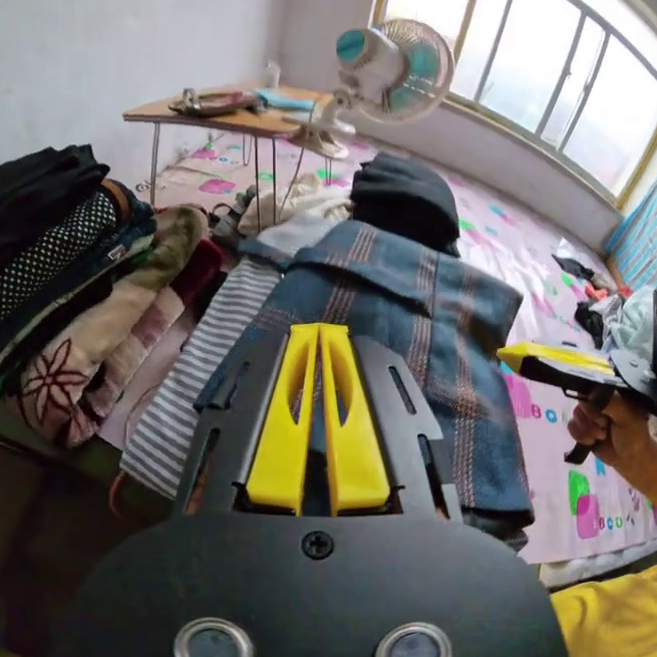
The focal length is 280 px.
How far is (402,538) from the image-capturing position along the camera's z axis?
4.8 centimetres

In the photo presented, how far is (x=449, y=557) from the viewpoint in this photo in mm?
44

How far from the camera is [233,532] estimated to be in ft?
0.153

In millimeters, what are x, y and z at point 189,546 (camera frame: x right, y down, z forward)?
(-28, 45, 42)

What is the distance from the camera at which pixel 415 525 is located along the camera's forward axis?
50 millimetres

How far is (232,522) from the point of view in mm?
48

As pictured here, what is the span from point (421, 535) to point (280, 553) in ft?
0.096

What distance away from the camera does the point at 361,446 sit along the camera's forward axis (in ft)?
0.240

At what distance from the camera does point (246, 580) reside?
0.127 ft

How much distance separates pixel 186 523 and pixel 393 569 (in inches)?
1.73

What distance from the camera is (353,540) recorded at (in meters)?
0.047

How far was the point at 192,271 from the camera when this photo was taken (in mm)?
433

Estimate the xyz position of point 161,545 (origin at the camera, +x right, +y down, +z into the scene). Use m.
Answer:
(-0.034, 0.045, 0.041)

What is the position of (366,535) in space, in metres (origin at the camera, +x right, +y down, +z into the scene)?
(0.008, 0.042, 0.048)
